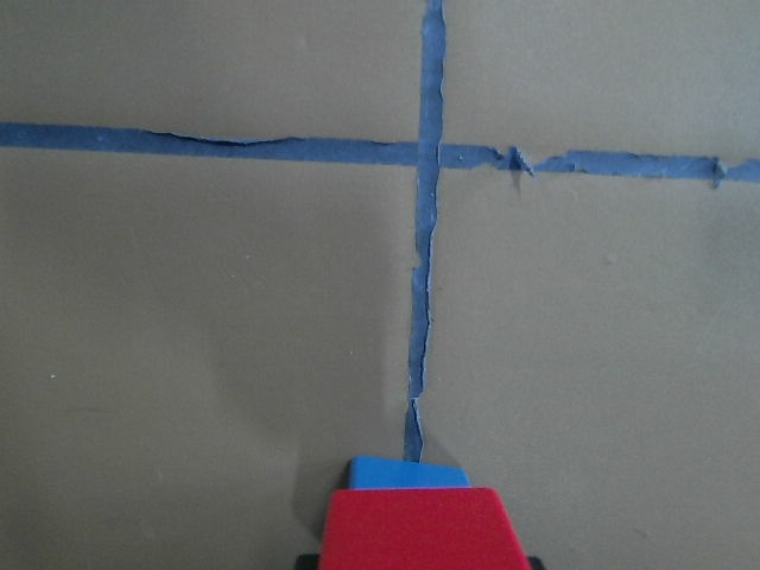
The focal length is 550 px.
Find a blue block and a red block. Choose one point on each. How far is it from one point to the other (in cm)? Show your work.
Blue block: pixel (409, 473), depth ≈ 23.3 cm
Red block: pixel (420, 530), depth ≈ 15.2 cm
Offset in the image plane ≈ 1.2 cm
Depth offset = 23.3 - 15.2 = 8.1 cm
Straight-line distance = sqrt(offset in the image plane^2 + depth offset^2) = sqrt(1.2^2 + 8.1^2) = 8.2 cm
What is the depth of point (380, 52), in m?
0.23
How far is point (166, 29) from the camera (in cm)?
22.3
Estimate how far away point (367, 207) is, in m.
0.23
